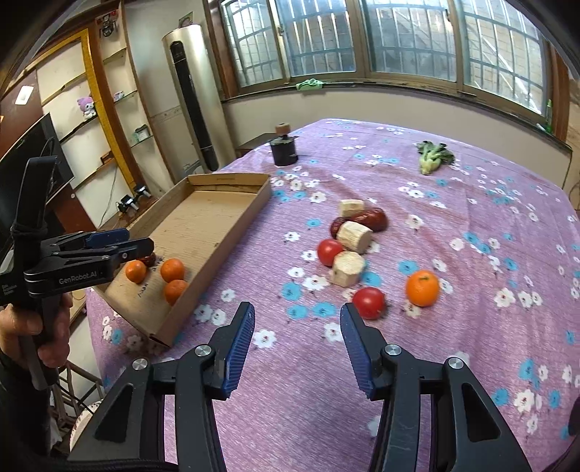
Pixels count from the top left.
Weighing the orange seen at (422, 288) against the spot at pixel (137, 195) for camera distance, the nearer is the orange seen at (422, 288).
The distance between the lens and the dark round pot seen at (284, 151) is 45 cm.
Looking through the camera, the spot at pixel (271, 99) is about 150 cm away.
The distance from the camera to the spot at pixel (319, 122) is 71 cm.
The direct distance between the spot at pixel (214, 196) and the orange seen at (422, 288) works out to 38 cm.
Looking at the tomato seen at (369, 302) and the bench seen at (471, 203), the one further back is the bench.
